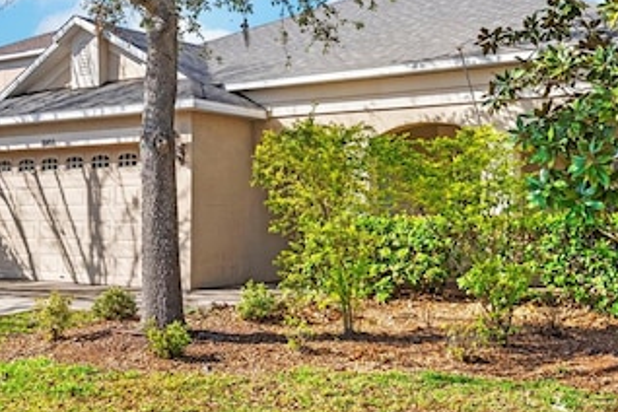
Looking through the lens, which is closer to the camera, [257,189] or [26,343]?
[26,343]

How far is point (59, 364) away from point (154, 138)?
245 cm

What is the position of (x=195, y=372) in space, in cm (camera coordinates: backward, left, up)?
(-698, 100, -146)

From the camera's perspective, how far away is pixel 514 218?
7753mm

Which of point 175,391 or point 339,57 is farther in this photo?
point 339,57

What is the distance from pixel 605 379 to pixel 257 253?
827 centimetres

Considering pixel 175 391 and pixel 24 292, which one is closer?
pixel 175 391

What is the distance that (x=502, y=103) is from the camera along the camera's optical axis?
25.6 ft

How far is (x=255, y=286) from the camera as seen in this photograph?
9.73 metres

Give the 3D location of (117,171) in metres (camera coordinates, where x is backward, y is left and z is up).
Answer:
(-14.09, 3.37, 0.60)

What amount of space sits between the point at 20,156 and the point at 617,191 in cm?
1198

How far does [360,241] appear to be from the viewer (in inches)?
327

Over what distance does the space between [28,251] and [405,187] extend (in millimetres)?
9142

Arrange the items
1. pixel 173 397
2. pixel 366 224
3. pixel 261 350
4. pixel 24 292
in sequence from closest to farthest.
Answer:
pixel 173 397 < pixel 261 350 < pixel 366 224 < pixel 24 292

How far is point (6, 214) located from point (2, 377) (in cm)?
933

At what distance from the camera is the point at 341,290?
327 inches

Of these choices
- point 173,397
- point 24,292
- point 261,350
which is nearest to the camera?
point 173,397

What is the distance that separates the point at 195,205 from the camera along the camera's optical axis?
42.5ft

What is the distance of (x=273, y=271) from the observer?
14.2 meters

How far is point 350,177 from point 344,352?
1.98 meters

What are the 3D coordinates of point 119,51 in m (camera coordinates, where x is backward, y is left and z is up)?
(-15.33, 3.63, 2.96)

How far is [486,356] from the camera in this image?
7.46 metres

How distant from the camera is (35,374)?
7.02m
